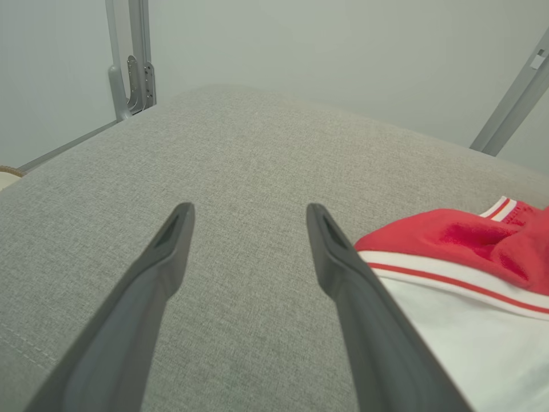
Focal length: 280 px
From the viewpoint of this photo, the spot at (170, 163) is 0.258 meters away.
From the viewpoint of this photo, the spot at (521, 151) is 0.694 meters away.
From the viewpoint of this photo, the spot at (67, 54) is 0.548 meters away.
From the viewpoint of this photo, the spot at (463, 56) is 0.608 meters away.
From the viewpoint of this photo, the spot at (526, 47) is 0.569 meters away.
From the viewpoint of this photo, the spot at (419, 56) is 0.624 meters away.
